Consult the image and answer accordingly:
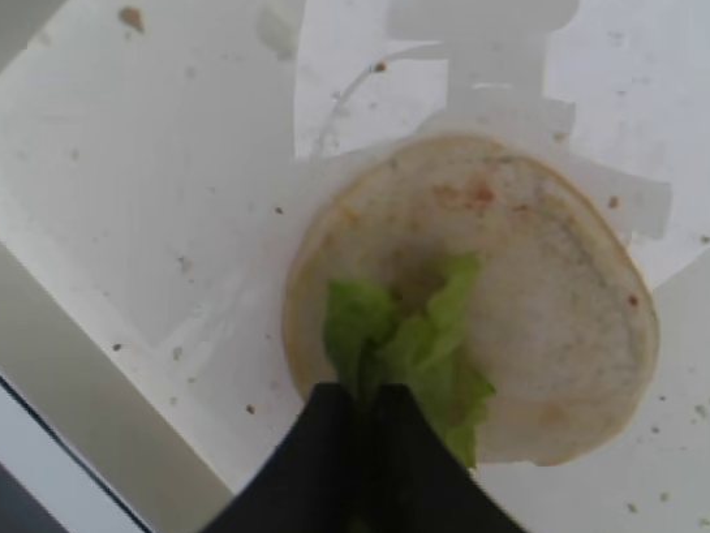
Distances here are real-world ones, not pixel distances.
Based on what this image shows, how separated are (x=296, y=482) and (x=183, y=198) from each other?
4.07 inches

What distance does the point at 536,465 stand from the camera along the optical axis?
178 millimetres

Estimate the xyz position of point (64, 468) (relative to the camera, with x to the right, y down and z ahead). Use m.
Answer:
(-0.098, 0.068, 0.219)

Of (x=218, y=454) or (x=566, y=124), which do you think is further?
(x=218, y=454)

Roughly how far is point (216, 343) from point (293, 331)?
0.100 ft

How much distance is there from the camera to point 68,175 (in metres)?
0.17

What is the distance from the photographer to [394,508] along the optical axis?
0.08 metres

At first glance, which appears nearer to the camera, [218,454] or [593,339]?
[593,339]

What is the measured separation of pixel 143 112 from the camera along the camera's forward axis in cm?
16.1

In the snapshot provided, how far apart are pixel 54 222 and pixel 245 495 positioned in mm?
126

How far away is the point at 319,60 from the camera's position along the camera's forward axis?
0.15 metres

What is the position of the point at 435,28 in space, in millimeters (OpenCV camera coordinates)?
(18, -53, 141)

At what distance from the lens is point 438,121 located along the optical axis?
148 millimetres

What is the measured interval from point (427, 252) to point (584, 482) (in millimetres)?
84

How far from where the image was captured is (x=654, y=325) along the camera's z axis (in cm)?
14.4

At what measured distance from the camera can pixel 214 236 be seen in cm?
17.0

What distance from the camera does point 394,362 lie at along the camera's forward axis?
0.398 ft

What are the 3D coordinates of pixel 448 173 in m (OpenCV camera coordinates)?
(0.021, -0.021, 0.144)

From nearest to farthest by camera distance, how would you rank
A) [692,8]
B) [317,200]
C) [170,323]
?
1. [692,8]
2. [317,200]
3. [170,323]

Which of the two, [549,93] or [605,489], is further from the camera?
[605,489]

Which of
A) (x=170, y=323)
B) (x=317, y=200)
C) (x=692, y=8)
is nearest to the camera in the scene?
(x=692, y=8)

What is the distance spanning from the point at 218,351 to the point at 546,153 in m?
0.10

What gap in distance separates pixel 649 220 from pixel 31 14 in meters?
0.15
